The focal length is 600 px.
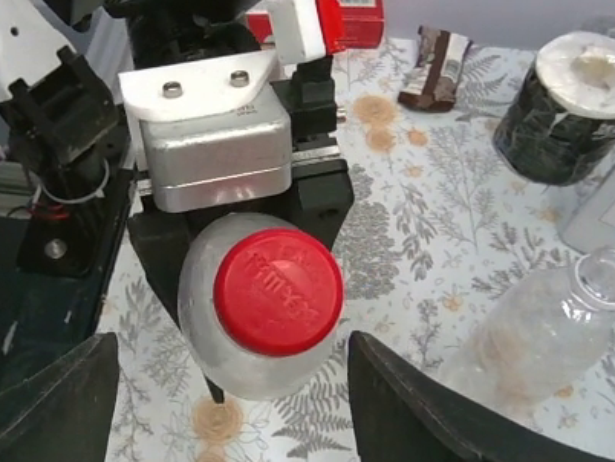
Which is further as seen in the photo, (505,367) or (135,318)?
(135,318)

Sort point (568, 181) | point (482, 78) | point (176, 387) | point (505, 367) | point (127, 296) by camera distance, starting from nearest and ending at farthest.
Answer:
point (505, 367) → point (176, 387) → point (127, 296) → point (568, 181) → point (482, 78)

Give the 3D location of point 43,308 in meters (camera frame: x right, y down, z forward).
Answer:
(-0.231, 0.067, 0.500)

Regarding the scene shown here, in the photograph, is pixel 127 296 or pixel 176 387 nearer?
pixel 176 387

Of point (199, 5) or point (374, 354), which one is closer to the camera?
point (374, 354)

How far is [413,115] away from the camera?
25.89 inches

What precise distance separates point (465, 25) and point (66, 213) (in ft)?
1.72

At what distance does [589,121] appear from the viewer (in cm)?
54.3

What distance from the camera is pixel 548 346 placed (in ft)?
1.15

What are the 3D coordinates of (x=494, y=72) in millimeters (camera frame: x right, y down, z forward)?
(205, -174, 704)

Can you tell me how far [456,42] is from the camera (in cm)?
69.7

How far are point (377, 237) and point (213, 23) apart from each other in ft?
1.14

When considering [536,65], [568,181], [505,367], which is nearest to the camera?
[505,367]

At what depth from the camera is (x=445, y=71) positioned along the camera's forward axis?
0.67 meters

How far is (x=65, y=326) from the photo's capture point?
493mm

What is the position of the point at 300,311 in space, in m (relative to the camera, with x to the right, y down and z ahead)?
(-0.002, 0.019, 0.139)

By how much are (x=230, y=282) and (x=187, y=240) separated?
86mm

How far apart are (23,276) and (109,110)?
170 mm

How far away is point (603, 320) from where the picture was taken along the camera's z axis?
332mm

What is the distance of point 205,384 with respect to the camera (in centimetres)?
47.5

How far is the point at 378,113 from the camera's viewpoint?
2.150 feet

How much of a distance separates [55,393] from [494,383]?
362 millimetres

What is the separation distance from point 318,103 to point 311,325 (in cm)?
7.0
